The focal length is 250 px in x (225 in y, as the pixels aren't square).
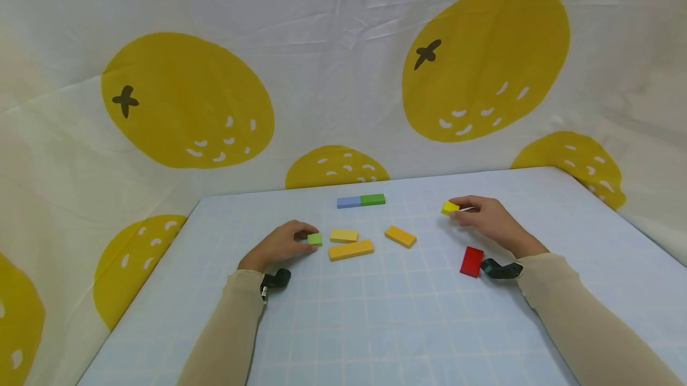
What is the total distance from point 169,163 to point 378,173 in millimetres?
550

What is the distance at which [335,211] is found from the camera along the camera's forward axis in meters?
0.623

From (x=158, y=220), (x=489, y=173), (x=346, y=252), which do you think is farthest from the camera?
(x=489, y=173)

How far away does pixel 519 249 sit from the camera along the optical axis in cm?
40.1

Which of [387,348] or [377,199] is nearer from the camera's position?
[387,348]

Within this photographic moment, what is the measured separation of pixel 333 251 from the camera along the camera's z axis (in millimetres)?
514

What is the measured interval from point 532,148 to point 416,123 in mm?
319

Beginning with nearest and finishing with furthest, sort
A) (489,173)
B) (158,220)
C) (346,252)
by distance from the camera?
(346,252) → (158,220) → (489,173)

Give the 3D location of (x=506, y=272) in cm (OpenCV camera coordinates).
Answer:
(26.5, 14.6, 40.5)

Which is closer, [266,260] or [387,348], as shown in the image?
[387,348]

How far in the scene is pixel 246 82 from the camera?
1.707ft

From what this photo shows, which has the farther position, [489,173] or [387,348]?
[489,173]

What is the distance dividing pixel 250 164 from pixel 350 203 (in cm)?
29.2

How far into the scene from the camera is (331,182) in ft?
2.346

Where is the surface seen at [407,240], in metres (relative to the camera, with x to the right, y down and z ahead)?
(0.132, 0.113, 0.519)

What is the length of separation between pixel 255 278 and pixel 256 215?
0.874 ft

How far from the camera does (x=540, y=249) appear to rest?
0.383 metres

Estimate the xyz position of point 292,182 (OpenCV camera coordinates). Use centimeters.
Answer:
(-15.1, -3.0, 71.4)

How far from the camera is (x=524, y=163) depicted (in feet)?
2.196

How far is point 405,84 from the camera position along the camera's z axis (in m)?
0.532

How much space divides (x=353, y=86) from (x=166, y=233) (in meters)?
0.566

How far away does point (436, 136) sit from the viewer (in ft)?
2.028

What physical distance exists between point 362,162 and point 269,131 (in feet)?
0.834
